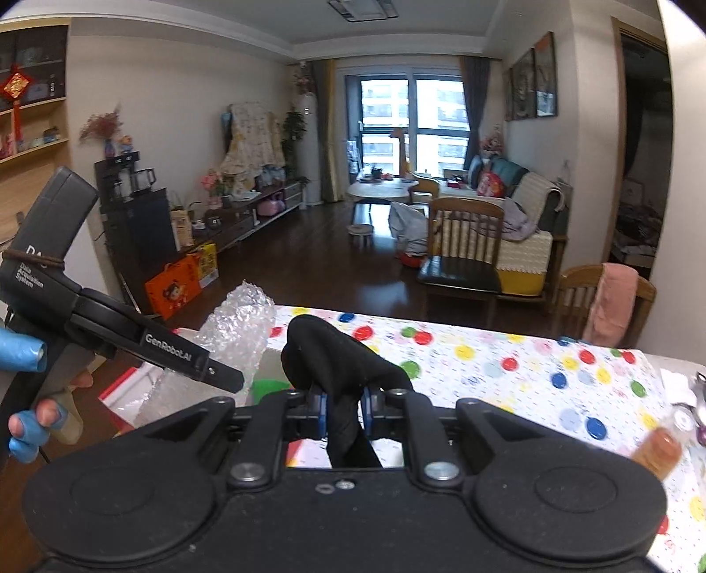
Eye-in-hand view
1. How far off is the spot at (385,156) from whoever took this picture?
15.2ft.
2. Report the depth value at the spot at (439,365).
1.9ft.
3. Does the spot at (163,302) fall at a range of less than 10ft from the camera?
Yep.
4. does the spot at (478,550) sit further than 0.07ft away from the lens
Yep.
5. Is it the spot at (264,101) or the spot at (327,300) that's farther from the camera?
The spot at (264,101).
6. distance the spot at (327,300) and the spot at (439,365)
5.8ft.
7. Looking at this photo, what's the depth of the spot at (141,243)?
6.3ft.
